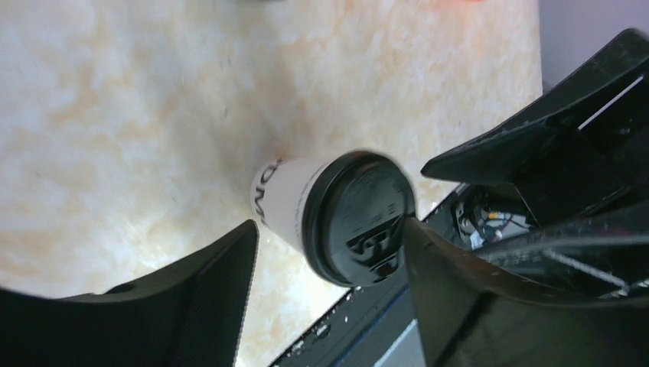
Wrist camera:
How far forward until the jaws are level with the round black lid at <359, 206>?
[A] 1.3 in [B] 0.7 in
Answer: [A]
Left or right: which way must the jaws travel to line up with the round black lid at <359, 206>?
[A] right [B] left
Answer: [A]
